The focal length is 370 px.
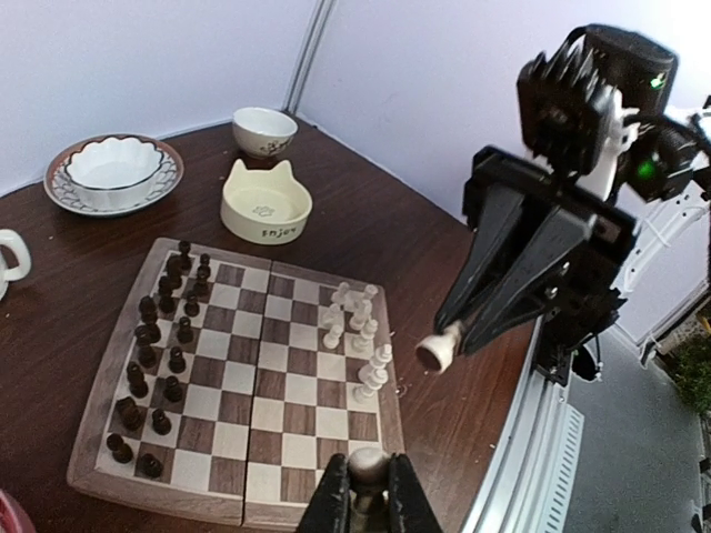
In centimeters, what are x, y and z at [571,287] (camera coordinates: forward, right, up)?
(18.6, 11.4, -0.5)

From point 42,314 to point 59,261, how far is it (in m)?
0.079

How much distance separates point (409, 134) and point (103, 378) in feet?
2.374

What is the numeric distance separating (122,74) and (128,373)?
48.6cm

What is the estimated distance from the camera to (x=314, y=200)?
60.0cm

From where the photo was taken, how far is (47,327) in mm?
284

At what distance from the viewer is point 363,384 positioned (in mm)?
345

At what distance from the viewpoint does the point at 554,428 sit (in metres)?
0.435

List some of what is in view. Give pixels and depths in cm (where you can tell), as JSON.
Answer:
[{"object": "small bowl", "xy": [264, 129]}, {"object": "cream cat bowl", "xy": [267, 200], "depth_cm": 53.9}]

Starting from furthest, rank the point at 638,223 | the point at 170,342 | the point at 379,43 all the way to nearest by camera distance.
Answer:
1. the point at 379,43
2. the point at 170,342
3. the point at 638,223

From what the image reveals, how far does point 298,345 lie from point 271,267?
0.108 metres

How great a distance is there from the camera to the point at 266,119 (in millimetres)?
642

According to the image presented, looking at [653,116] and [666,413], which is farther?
[666,413]

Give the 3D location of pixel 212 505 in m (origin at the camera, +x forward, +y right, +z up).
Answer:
(0.231, -0.116, -0.173)

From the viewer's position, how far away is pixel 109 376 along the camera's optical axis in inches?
10.44

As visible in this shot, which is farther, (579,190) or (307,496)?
(307,496)

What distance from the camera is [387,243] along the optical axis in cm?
58.8

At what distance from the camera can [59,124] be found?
39.8cm
